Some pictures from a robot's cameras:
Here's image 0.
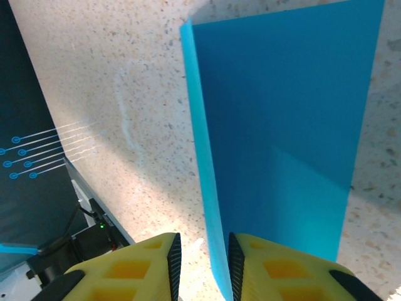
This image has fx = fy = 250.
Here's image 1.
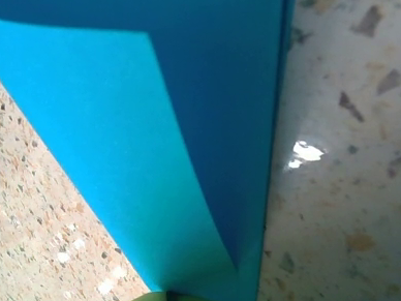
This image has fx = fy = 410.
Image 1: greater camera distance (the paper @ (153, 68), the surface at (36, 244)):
the surface at (36, 244)
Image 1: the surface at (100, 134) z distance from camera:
6.2 cm
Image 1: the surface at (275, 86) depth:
5.7 cm
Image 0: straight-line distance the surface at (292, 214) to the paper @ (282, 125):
4.5 cm
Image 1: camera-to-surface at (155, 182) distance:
6.6 cm
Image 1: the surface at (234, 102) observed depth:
5.7 cm
